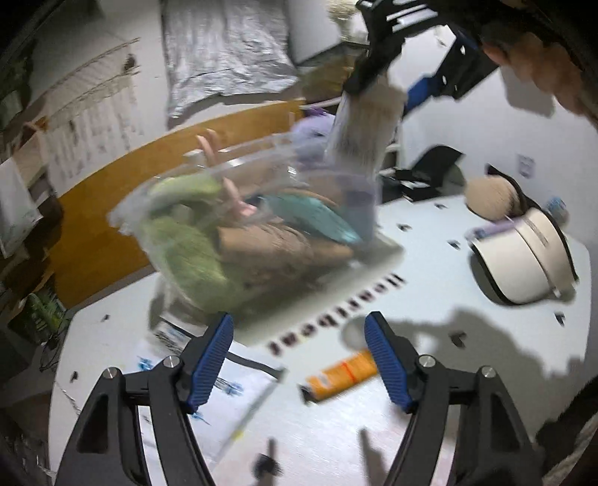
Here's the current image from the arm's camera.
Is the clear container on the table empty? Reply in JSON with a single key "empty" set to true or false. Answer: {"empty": false}
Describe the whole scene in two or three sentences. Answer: A clear plastic container filled with soft-looking green, pink, teal and brown items sits on a white table, with an orange tube-like item in front of it and a cream case with dark edges to the right. Two black gripper fingers with blue pads reach in from the bottom, and another gripper at the top right holds a pale item near the container. Behind the table are a curved wooden panel, a fringed wall hanging and a shiny silver sheet.
Let me check the distance from the white table seen at (429,299) to the point seen at (490,197). Report lengths in centimetres. Answer: About 33.0 centimetres.
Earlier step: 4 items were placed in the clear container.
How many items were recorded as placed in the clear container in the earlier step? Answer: 4 items
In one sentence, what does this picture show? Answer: It shows a gripper's view of a white table holding a clear container full of colourful items, with a second gripper holding a pale item beside it.
